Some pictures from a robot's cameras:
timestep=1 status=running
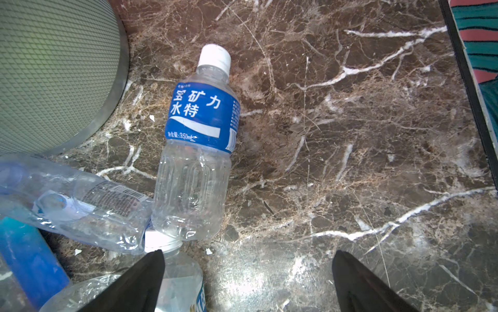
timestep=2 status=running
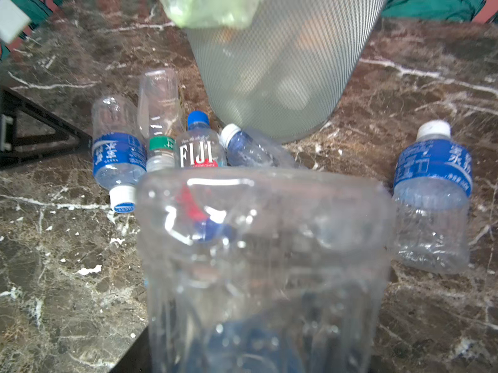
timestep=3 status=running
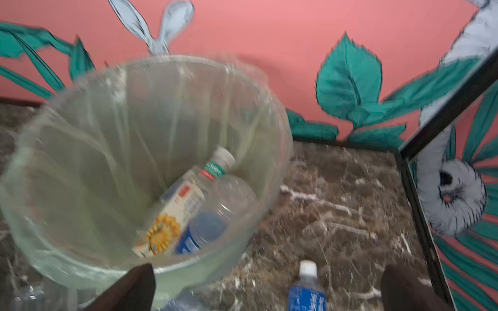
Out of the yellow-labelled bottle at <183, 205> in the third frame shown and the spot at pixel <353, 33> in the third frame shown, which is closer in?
the yellow-labelled bottle at <183, 205> in the third frame shown
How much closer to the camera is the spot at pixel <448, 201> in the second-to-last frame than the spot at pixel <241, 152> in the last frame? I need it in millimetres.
195 mm
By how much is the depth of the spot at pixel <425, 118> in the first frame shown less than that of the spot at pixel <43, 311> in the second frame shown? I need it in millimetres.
37 mm
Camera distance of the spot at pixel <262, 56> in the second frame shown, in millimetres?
approximately 207 mm
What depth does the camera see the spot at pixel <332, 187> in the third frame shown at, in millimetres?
approximately 555 mm
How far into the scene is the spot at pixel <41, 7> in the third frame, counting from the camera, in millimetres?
approximately 464 mm
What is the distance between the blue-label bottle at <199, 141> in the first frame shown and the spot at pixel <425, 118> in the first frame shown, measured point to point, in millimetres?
approximately 247 mm
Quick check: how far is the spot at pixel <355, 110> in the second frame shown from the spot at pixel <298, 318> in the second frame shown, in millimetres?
approximately 295 mm
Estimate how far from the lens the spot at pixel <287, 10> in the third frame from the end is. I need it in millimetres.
approximately 212 mm
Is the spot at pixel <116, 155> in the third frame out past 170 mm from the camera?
yes
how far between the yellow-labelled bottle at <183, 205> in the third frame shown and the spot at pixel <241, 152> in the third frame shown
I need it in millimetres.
approximately 119 mm
